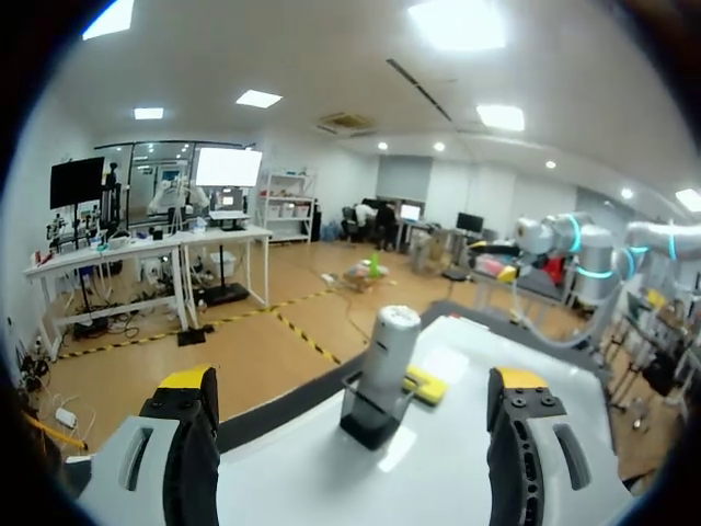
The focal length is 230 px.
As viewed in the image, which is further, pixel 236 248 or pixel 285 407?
pixel 236 248

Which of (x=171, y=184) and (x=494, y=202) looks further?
(x=494, y=202)

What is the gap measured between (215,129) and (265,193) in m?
2.19

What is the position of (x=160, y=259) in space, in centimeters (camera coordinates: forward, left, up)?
(220.4, 251.8, 15.4)

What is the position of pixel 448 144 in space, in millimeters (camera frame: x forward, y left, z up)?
(3738, -1780, 2446)

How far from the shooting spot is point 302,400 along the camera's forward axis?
0.33 m

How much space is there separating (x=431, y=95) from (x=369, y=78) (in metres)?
0.82

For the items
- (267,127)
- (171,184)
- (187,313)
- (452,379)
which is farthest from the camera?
(267,127)

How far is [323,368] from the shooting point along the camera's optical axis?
4.837 feet

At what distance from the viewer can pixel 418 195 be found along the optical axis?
500.7 centimetres

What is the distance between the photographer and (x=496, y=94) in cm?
169.6

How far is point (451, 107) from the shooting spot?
2.42 m

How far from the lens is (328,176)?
5.06 metres

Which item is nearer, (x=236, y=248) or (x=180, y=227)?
(x=180, y=227)

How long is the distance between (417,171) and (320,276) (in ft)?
11.60

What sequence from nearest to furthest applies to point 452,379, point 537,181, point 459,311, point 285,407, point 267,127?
1. point 285,407
2. point 452,379
3. point 459,311
4. point 537,181
5. point 267,127

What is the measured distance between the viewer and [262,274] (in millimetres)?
2939

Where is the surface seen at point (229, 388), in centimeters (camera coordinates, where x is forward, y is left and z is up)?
(111.4, 75.9, -70.4)

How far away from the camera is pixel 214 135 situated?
153.75 inches

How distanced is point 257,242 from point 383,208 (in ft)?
9.27

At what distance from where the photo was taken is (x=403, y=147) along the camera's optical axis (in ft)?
14.88

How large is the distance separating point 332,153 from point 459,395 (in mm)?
5488

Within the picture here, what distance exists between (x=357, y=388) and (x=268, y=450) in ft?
0.50
